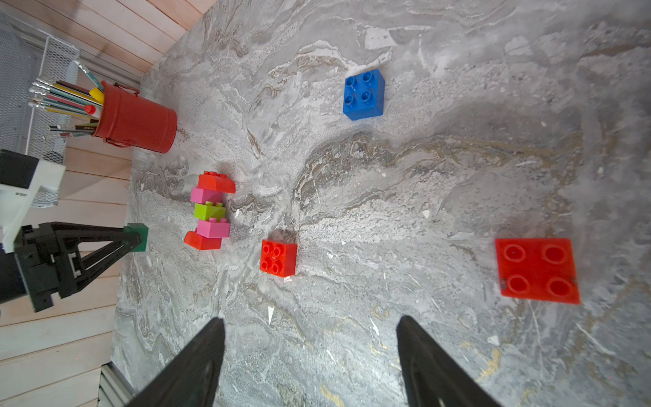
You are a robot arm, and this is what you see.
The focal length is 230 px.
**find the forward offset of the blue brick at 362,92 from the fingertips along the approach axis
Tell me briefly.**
Still 0.157 meters.

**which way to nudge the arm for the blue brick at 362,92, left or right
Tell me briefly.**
Right, as far as I can tell.

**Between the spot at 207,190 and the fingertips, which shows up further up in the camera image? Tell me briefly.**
In the camera image, the spot at 207,190 appears further up.

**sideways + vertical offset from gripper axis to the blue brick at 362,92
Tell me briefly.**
Move the gripper 0.042 meters right and 0.078 meters up.

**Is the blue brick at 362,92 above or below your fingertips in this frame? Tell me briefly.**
The blue brick at 362,92 appears above the fingertips in the frame.

